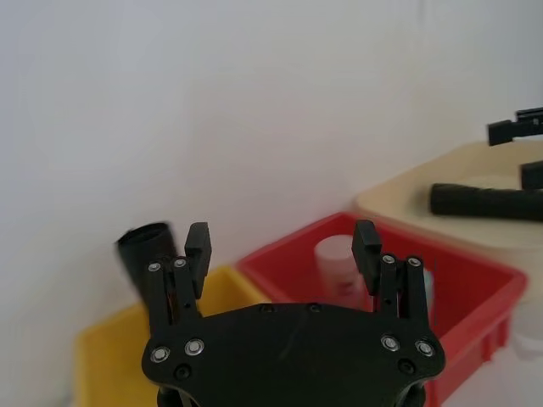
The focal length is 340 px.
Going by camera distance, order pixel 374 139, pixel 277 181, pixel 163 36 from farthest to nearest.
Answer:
pixel 374 139 > pixel 277 181 > pixel 163 36

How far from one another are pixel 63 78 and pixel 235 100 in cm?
16.6

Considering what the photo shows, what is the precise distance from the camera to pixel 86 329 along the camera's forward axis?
0.335 m

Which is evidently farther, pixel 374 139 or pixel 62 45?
pixel 374 139

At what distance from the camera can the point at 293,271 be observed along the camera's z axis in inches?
17.33

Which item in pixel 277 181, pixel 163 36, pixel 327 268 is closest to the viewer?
pixel 163 36

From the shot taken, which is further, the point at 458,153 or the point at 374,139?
the point at 458,153

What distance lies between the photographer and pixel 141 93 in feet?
1.041

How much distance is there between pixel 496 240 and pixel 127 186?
514 mm

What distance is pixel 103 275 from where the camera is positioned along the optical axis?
326 mm

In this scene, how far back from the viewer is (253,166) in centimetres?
40.3

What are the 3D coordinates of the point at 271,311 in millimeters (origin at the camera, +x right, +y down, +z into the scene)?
(0, 38, 118)

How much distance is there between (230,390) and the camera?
0.093 meters

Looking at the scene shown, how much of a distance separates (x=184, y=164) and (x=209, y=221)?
0.233 feet

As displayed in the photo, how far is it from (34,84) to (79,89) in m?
0.032

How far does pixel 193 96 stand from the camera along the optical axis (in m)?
0.347

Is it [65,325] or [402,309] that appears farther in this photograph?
[65,325]

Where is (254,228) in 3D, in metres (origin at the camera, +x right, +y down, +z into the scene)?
(-0.020, 0.030, 0.417)

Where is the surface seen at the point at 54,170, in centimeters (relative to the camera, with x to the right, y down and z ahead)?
(-18.8, -2.9, 28.8)

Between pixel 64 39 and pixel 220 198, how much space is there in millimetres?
205

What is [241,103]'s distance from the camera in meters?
0.379

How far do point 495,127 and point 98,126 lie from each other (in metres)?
0.337

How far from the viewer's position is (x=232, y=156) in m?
0.385
